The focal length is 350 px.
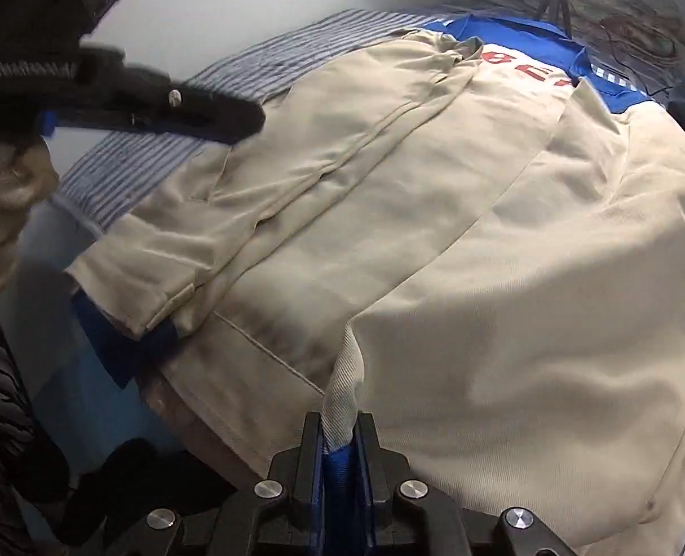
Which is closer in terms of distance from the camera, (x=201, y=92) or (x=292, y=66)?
(x=201, y=92)

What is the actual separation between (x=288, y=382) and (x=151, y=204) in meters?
0.18

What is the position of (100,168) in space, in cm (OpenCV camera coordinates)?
(-31.2, -15.7, 35.4)

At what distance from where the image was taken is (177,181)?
0.25 meters

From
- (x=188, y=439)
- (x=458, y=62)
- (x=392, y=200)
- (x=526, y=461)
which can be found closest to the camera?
(x=526, y=461)

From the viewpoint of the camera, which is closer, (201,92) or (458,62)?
(201,92)

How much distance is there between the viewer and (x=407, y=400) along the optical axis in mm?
140

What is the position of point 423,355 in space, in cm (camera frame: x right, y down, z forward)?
(3.6, 3.4, 14.5)

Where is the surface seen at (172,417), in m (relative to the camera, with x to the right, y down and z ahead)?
(-0.094, 0.075, 0.161)

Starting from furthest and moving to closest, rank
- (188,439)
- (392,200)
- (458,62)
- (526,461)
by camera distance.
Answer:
(458,62)
(392,200)
(188,439)
(526,461)

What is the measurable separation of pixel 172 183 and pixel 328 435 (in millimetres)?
235

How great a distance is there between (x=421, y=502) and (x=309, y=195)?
199 millimetres

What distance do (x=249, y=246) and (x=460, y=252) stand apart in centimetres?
12.2

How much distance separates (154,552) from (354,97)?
0.32 metres

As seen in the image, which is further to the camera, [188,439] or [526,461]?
[188,439]

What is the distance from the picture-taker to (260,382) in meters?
0.16

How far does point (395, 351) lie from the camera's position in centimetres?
14.8

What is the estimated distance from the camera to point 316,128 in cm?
26.0

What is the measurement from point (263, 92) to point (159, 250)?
256 millimetres

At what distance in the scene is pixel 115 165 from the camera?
34.6cm

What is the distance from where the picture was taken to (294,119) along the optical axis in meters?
0.27

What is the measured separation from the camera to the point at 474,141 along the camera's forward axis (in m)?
0.24

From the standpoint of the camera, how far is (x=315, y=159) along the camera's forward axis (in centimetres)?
24.1
